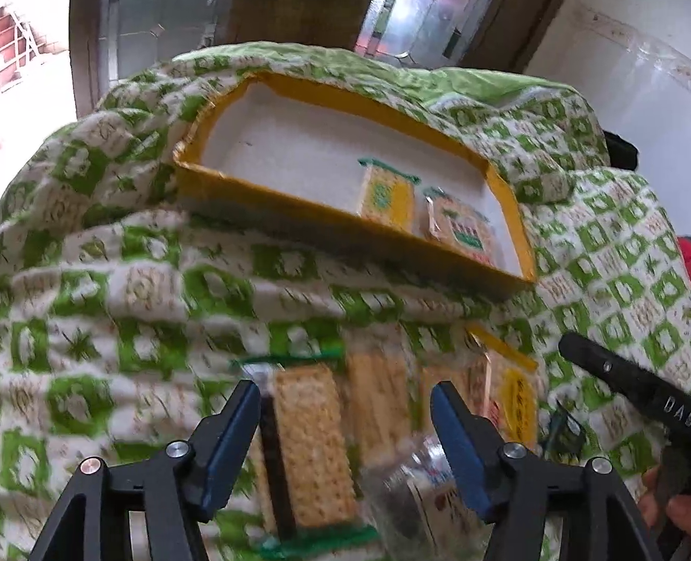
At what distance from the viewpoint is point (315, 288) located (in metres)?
0.198

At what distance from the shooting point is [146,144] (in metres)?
0.198

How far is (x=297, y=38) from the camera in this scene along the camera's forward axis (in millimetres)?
795

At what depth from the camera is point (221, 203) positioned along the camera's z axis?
19.4cm

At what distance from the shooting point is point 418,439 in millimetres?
169

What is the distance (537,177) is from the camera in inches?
13.74

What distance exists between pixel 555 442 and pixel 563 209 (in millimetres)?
287

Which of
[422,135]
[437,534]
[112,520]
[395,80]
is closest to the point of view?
[112,520]

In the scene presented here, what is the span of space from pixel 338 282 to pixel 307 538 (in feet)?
0.509

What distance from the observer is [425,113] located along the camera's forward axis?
14.16 inches

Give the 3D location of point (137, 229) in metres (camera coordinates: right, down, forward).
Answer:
(-0.142, -0.037, 0.184)

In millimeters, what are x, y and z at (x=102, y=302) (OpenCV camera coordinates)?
(-141, 10, 146)

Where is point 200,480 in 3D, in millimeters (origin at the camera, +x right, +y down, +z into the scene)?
(-35, 48, 60)

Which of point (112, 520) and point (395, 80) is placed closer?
point (112, 520)

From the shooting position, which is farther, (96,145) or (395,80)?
(395,80)

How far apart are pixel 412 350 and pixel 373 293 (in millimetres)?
46

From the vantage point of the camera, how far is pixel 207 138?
0.219 metres

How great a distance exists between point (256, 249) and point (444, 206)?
176 mm

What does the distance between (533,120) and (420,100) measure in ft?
0.661

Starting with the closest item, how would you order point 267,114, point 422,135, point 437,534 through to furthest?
point 437,534 → point 267,114 → point 422,135

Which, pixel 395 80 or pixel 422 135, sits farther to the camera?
pixel 395 80

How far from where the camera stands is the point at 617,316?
0.787 ft

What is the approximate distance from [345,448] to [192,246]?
0.521ft
